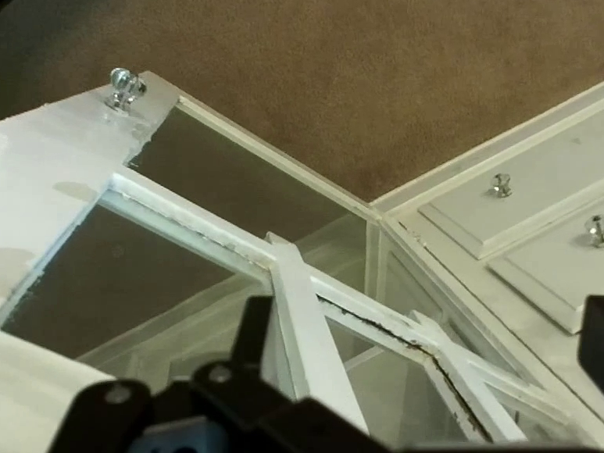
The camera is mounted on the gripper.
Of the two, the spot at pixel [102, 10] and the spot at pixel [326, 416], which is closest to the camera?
the spot at pixel [326, 416]

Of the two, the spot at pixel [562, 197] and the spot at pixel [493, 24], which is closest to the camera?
the spot at pixel [562, 197]

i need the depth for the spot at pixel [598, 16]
1.070 m

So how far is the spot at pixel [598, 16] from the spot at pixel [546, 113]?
0.199 m

